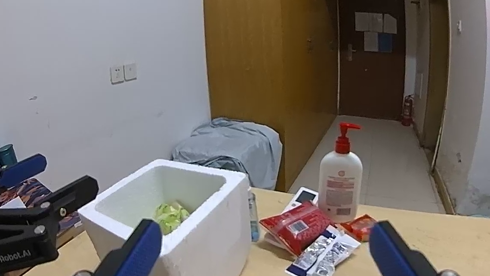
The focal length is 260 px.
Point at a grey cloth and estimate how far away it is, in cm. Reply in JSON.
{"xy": [251, 148], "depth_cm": 155.4}
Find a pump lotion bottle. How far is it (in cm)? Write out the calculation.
Pixel: (341, 166)
Edge pixels: (319, 171), (361, 174)
Size in pixels = sqrt((361 - 319)^2 + (174 - 171)^2) = 42 px
Physical size ≈ 7.9 cm
Distance = focal length * physical size / size in pixels = 260 * 7.9 / 42 = 48.9 cm
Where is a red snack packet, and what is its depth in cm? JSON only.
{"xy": [301, 224], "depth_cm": 42.9}
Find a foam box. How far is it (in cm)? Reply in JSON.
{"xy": [203, 258], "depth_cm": 27.6}
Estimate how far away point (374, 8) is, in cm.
330.2
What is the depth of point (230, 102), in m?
1.901
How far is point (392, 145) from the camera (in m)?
2.855
